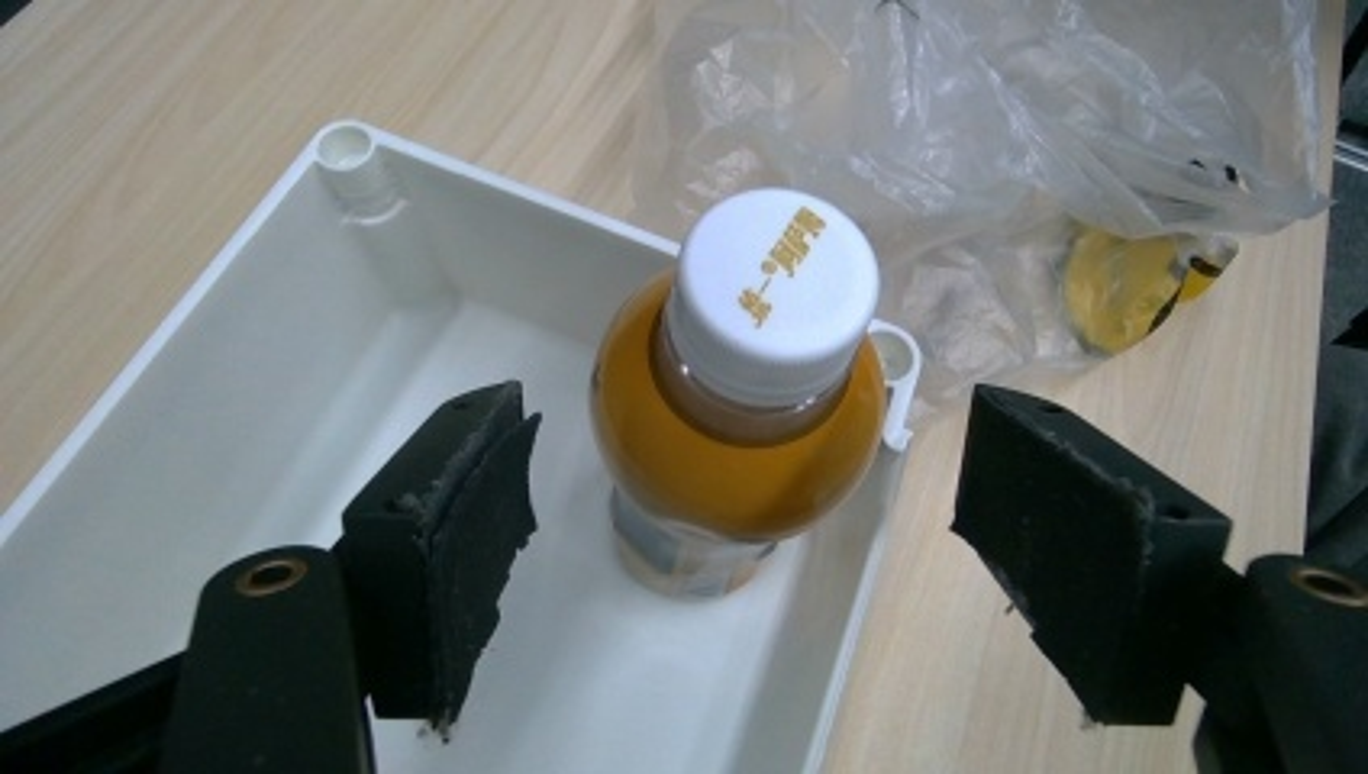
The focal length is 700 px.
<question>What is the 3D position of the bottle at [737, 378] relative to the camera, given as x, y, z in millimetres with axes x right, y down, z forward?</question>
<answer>(8, -1, 104)</answer>
